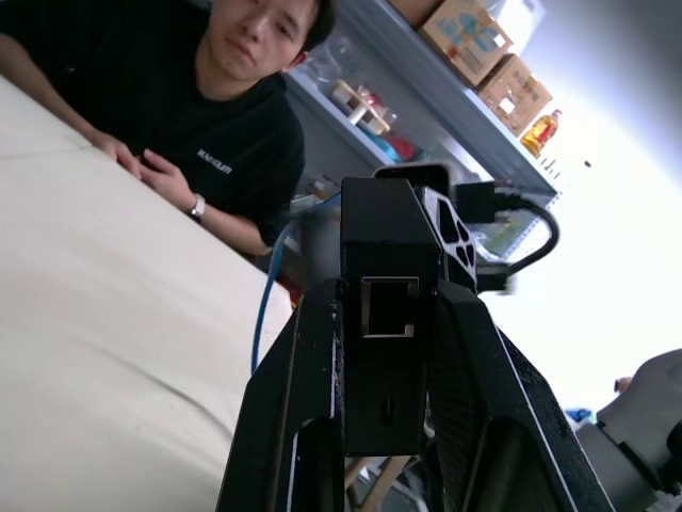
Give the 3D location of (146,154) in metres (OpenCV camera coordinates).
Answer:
(-0.371, -0.200, 0.798)

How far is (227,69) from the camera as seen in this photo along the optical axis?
29.85 inches

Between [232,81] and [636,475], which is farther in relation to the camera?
[232,81]

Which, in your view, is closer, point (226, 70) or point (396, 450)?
point (396, 450)

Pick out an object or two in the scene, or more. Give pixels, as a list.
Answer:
- box (515, 94)

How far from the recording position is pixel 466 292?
0.087 meters

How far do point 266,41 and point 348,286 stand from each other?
73.9cm

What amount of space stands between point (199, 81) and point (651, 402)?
2.711 ft

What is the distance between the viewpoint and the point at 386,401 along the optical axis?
9.7cm

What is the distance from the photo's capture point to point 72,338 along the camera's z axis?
281mm

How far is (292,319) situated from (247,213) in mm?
866

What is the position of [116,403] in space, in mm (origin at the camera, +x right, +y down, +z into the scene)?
(-141, 92, 262)

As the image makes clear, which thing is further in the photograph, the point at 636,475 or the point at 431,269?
the point at 636,475

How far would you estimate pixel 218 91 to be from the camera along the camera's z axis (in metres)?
0.802

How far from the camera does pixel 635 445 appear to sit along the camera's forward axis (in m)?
0.280

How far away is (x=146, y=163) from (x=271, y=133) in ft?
0.819

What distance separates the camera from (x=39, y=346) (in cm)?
25.5

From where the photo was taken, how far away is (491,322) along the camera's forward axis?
7.5 centimetres
